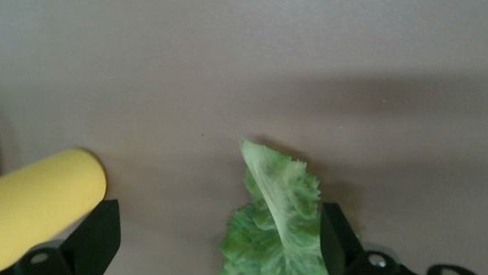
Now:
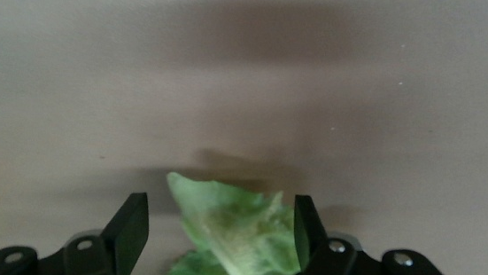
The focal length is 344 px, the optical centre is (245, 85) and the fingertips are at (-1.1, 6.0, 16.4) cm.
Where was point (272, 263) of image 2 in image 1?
[297, 209]
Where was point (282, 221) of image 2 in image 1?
[305, 181]
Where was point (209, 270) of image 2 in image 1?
[258, 213]
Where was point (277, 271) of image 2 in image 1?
[300, 215]
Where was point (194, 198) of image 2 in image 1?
[252, 154]
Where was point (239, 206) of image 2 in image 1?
[277, 164]
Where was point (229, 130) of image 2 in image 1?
[279, 123]
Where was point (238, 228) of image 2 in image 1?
[276, 177]
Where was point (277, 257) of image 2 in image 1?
[300, 206]
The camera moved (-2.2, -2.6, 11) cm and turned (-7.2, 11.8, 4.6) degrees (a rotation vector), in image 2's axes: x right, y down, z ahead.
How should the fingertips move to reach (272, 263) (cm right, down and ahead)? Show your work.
In image 1: (297, 209)
Lens distortion: small
With the camera's turn undone = (297, 209) rotated by (7.2, -11.8, -4.6) degrees = (233, 159)
Shift in y = 159 − 263 = -104 px
Pixels from centre = 159 − 85 = 74 px
Depth = (focal length × move down − pixels from centre × move ahead) ÷ shift = (344 × (-2.6) − 74 × 11) ÷ (-104) = (-894.4 − 814) ÷ (-104) = -1708.4 ÷ (-104) = 16.4 cm
Right of the camera = (x − centre x) × depth ÷ focal length = (272 − 245) × 16.4 ÷ 344 = 1.3 cm
Down from the camera = (y − centre y) × depth ÷ focal length = (263 − 85) × 16.4 ÷ 344 = 8.5 cm
From the fingertips = (right, down, depth) − fingertips = (1.3, 8.5, 16.4) − (-1.1, 6.0, 16.4) = (2.4, 2.5, 0.0) cm
Between the fingers? no
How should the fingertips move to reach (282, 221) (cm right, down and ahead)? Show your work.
In image 1: (305, 181)
Lens distortion: small
With the camera's turn undone = (305, 181) rotated by (7.2, -11.8, -4.6) degrees = (238, 132)
Shift in y = 132 − 221 = -89 px
Pixels from centre = 132 − 85 = 47 px
Depth = (focal length × move down − pixels from centre × move ahead) ÷ shift = (344 × (-2.6) − 47 × 11) ÷ (-89) = (-894.4 − 517) ÷ (-89) = -1411.4 ÷ (-89) = 15.9 cm
Right of the camera = (x − centre x) × depth ÷ focal length = (282 − 245) × 15.9 ÷ 344 = 1.7 cm
Down from the camera = (y − centre y) × depth ÷ focal length = (221 − 85) × 15.9 ÷ 344 = 6.3 cm
From the fingertips = (right, down, depth) − fingertips = (1.7, 6.3, 15.9) − (-1.1, 6.0, 16.4) = (2.8, 0.3, -0.5) cm
Between the fingers? maybe
